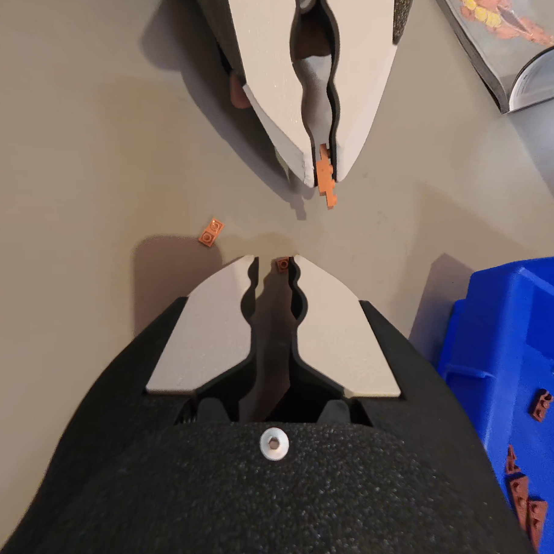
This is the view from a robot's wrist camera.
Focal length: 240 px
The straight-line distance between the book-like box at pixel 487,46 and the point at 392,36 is 24.6cm.
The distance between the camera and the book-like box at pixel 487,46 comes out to 23.6cm.
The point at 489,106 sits 23.0cm from the camera.
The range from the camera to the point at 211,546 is 3.8cm.
